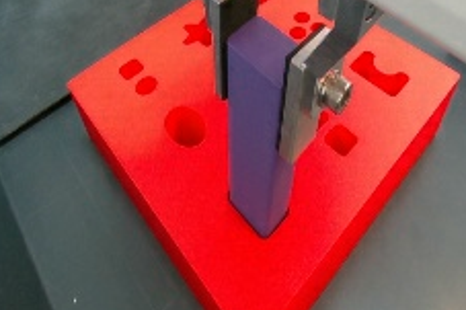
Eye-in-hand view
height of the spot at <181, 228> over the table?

Its height is 4.9 centimeters.

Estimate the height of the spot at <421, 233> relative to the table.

It's 0.0 centimeters up.

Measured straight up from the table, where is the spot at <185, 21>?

Its height is 5.0 centimeters.

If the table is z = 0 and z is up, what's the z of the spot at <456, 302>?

It's 0.0 centimeters up.

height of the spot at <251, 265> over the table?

It's 4.8 centimeters up.

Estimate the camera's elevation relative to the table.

The camera is at 21.1 centimeters.

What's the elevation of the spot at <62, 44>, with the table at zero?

Its height is 3.3 centimeters.

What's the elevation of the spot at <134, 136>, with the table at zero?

It's 5.0 centimeters up.

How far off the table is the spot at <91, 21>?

Its height is 3.6 centimeters.

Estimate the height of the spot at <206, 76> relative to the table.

Its height is 5.0 centimeters.

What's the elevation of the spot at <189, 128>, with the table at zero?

Its height is 3.4 centimeters.

